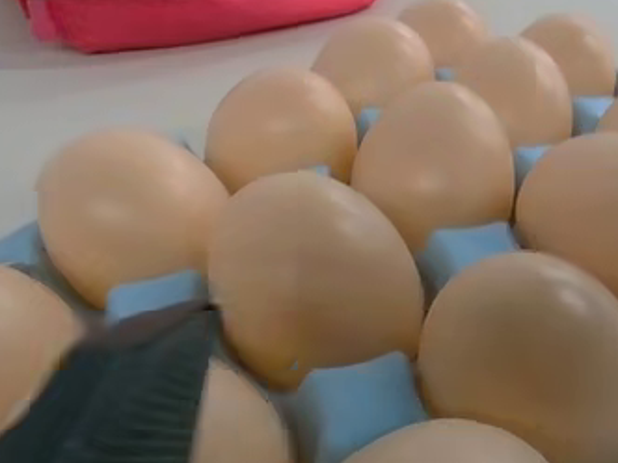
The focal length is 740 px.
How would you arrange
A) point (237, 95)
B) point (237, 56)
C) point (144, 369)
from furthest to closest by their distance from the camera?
point (237, 56) > point (237, 95) > point (144, 369)

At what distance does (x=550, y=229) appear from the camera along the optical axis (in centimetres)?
15.0

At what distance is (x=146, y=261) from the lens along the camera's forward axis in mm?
146

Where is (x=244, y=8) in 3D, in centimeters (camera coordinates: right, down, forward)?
(-2.9, -10.6, 36.6)

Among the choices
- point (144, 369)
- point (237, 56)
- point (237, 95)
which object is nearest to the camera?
point (144, 369)

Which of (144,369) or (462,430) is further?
(462,430)

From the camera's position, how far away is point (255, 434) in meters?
0.107

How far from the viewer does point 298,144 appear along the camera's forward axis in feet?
0.579

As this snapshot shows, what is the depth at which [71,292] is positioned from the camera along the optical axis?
155mm

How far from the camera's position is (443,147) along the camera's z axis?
16.0 cm

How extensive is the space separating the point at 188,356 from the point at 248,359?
0.111 ft

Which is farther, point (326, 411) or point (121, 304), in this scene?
point (121, 304)

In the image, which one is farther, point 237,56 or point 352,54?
point 237,56

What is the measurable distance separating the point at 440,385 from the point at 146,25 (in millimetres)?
285

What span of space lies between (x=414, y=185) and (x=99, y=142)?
2.57 inches

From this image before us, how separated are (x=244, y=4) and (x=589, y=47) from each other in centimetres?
18.8

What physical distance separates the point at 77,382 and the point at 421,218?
0.319 feet

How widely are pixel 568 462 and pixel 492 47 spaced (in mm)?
133

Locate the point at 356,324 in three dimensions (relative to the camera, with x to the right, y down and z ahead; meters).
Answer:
(0.008, 0.016, 0.124)

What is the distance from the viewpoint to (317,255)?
4.94 inches

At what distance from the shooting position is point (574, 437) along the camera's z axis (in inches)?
4.25

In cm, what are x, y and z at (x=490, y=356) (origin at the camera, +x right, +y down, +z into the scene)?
(2.9, 2.0, 11.4)

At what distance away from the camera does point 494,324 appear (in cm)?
11.5
